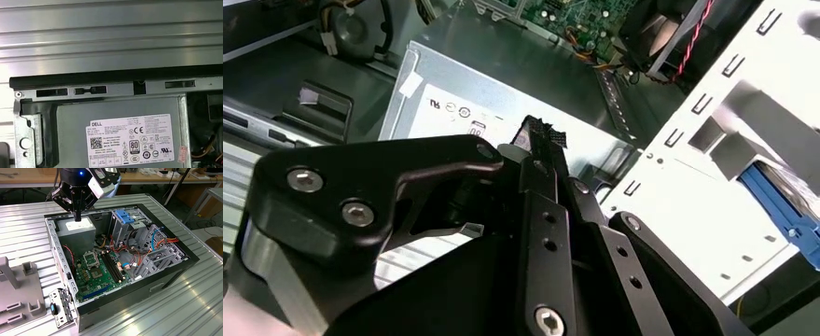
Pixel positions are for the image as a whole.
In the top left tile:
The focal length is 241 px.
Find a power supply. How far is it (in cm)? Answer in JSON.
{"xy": [116, 144], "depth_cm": 21.5}
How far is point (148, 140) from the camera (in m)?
0.216
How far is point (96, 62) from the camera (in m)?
0.378
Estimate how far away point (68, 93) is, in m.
0.207
